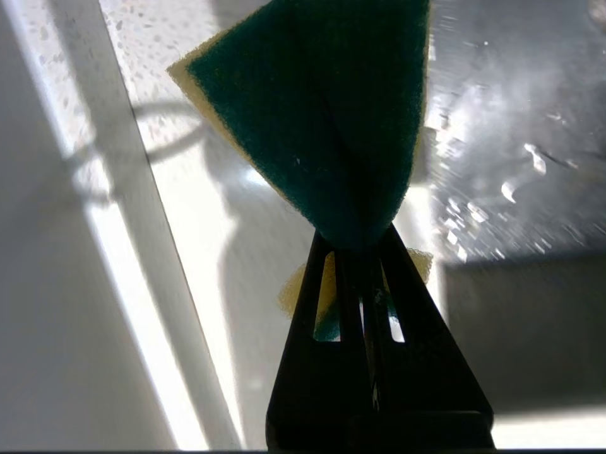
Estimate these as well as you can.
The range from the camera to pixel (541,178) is 447mm.
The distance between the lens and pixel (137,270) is 211mm.
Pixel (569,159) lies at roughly 435mm from the camera.
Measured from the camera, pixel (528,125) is 442mm away.
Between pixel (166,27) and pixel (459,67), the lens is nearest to pixel (166,27).
